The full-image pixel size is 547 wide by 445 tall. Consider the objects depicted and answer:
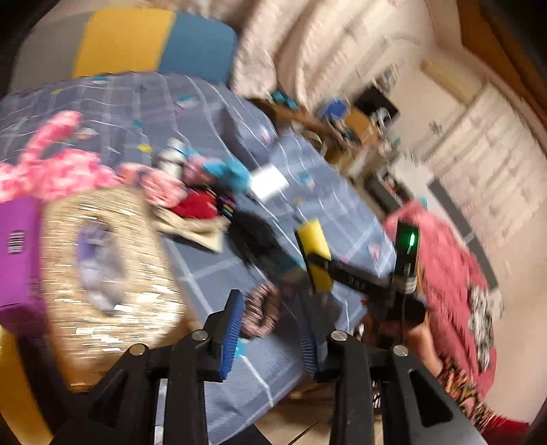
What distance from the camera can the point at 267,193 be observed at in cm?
43.0

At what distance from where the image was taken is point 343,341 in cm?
7.4

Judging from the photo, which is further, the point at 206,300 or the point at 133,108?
the point at 133,108

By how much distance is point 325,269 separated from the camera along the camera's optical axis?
0.259 meters

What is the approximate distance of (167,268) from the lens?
149 mm

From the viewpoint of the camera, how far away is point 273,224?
40.8 cm

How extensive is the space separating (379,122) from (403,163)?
2.587 feet

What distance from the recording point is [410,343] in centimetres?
17.9

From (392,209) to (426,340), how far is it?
2668mm

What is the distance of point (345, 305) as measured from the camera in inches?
14.39

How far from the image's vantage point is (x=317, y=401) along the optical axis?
1.706 ft

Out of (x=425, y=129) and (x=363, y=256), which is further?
(x=425, y=129)

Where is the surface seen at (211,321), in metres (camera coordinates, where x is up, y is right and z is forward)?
(-0.038, -0.026, 0.090)

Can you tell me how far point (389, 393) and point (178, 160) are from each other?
40.1cm

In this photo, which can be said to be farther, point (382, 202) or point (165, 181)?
point (382, 202)

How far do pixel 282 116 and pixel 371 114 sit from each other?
5.677ft

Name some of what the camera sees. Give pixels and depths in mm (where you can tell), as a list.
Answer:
- pink-brown scrunchie (261, 310): 281 mm
- purple packet (17, 253)

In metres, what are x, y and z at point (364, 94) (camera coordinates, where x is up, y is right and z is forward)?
(1.641, 1.097, 1.792)
